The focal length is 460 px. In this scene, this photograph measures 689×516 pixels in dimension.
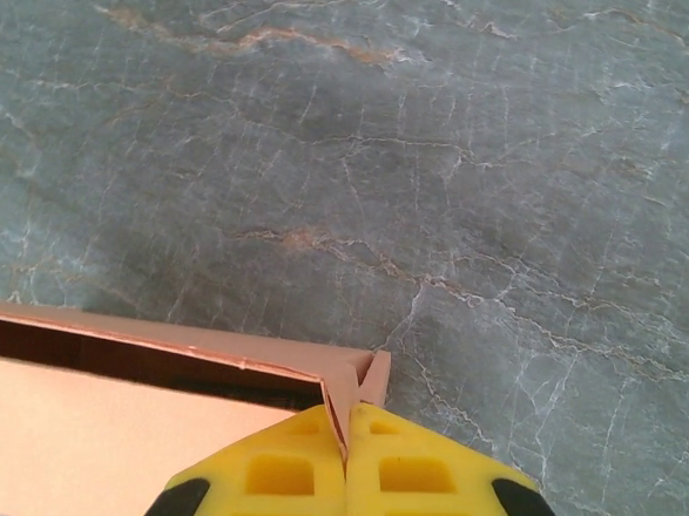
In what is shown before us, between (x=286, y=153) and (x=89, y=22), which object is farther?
(x=89, y=22)

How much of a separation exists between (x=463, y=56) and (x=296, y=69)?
8.4 cm

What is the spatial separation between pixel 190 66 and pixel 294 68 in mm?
57

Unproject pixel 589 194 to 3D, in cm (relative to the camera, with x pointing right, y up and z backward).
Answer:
(11.0, 2.9, -20.4)

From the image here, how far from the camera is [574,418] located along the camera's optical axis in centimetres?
18.9

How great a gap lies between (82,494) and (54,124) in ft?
0.682

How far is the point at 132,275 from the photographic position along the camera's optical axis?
0.229 metres

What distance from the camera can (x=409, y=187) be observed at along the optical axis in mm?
216

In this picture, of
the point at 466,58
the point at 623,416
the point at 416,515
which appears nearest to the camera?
the point at 416,515

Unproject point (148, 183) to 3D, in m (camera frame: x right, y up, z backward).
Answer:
(-0.101, 0.038, -0.236)

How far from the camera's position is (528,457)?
0.620ft

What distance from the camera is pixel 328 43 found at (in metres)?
0.235

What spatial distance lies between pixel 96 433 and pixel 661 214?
22.7 centimetres

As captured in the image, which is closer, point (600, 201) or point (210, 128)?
point (600, 201)

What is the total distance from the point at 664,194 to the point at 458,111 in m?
0.098

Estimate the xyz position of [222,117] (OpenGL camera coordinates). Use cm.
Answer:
(-6.3, 7.2, -23.6)

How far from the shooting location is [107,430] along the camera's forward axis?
0.384 feet

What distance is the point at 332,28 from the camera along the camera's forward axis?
23.6cm

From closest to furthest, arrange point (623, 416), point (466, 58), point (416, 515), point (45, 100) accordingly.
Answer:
point (416, 515) → point (623, 416) → point (466, 58) → point (45, 100)

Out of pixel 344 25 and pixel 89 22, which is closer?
pixel 344 25

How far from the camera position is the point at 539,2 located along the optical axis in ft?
0.730

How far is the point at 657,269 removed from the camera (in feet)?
0.637

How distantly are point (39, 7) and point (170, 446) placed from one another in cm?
28.1
